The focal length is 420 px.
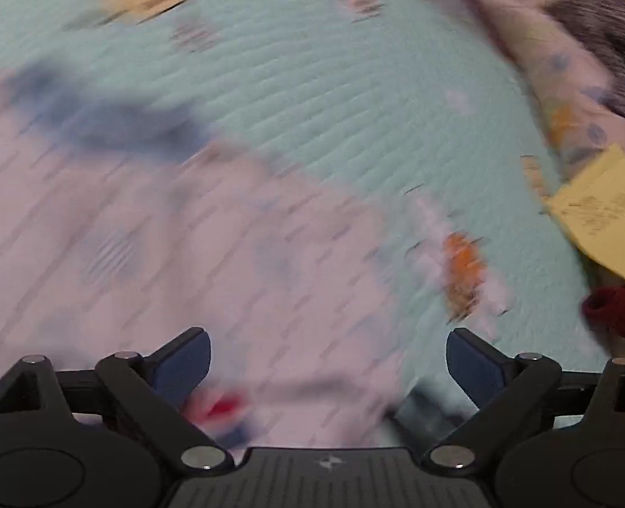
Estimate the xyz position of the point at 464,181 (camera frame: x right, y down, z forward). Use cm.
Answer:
(16.0, -7.6, 42.5)

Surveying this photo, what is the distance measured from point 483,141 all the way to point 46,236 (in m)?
0.508

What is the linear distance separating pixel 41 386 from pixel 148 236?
130 millimetres

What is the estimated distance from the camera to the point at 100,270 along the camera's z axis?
0.176 metres

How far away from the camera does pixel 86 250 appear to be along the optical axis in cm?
17.6

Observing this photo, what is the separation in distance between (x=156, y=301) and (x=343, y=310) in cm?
11.4

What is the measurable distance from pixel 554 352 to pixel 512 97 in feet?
1.702

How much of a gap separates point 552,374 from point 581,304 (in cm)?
52.0

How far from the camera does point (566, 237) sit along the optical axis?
56.3 cm

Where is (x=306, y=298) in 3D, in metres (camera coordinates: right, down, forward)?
(-0.003, 0.025, 0.241)

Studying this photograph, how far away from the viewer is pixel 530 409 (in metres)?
0.071

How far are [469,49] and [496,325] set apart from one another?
567 mm

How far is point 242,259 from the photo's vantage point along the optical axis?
225 mm

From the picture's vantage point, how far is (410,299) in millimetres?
299

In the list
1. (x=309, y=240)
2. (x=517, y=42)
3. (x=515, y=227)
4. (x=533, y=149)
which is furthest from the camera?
(x=517, y=42)

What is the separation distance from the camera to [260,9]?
34.7 cm

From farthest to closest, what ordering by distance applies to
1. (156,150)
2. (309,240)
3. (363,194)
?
(363,194)
(309,240)
(156,150)

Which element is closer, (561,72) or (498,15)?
(561,72)

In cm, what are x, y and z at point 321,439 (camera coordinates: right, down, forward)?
(0.4, 9.7, 20.8)

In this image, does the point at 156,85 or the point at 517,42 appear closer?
the point at 156,85

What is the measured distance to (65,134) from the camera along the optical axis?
0.621 ft

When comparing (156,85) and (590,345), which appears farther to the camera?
(590,345)

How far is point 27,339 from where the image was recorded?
0.144m
